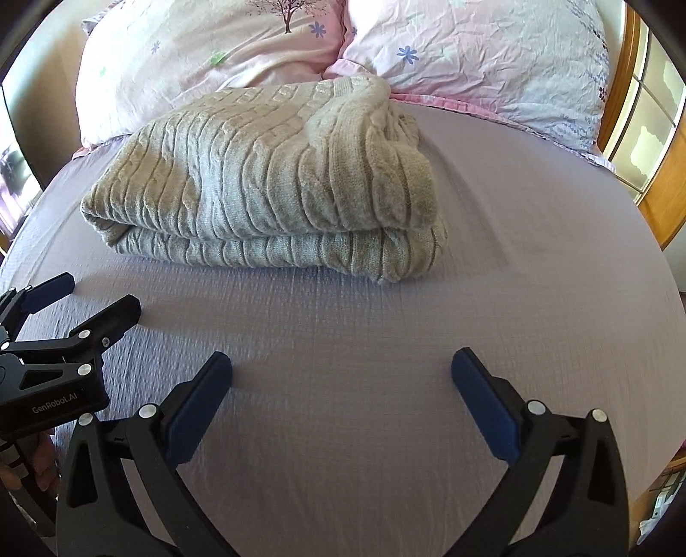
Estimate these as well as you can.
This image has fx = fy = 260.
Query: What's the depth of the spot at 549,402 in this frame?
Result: 0.098 m
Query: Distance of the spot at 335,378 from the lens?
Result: 0.114 m
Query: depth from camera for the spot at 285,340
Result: 0.123 m
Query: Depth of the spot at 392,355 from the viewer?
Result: 0.119 m
